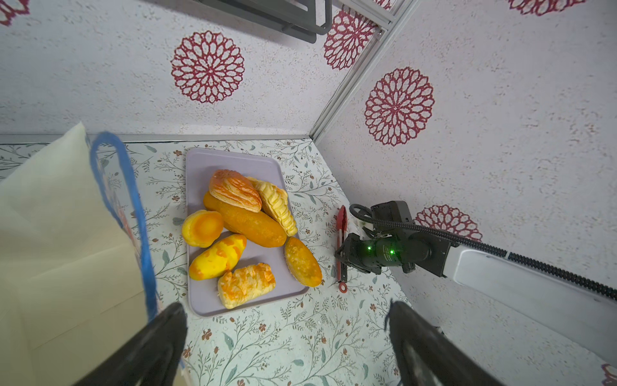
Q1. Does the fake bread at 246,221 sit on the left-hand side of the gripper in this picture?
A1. yes

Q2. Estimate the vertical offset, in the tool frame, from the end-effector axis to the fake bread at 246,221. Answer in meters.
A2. 0.181 meters down

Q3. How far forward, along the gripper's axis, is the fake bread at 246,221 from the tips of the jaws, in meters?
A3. 0.338 meters

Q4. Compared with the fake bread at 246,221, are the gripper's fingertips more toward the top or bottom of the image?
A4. bottom

